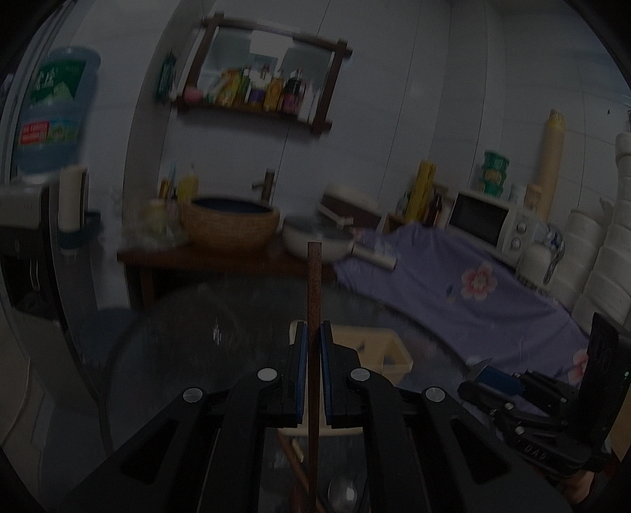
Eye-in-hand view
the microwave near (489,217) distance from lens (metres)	0.853
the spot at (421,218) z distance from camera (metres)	1.237
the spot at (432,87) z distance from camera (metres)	1.110
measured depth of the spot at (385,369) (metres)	0.242
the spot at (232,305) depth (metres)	0.552
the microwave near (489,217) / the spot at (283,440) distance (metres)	1.102
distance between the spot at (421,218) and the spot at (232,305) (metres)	1.102
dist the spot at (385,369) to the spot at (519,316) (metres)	0.708
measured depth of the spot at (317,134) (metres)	1.061
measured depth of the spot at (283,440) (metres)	0.267
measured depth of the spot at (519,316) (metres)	0.587
